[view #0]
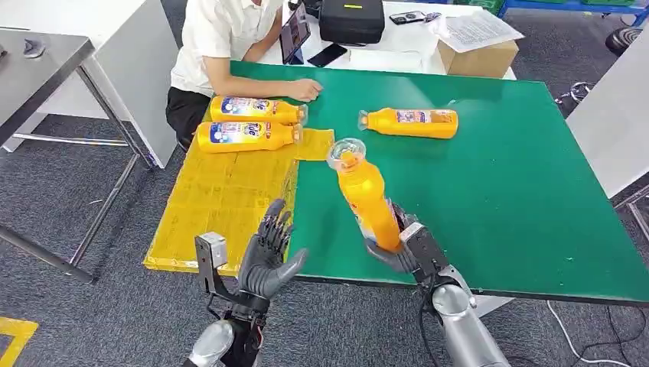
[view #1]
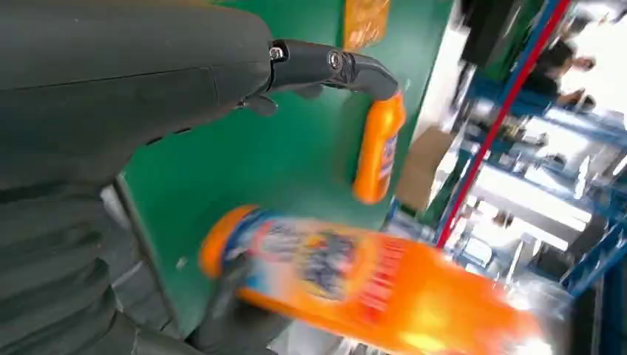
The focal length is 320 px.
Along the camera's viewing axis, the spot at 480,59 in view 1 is 28in out.
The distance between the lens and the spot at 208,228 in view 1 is 15in.
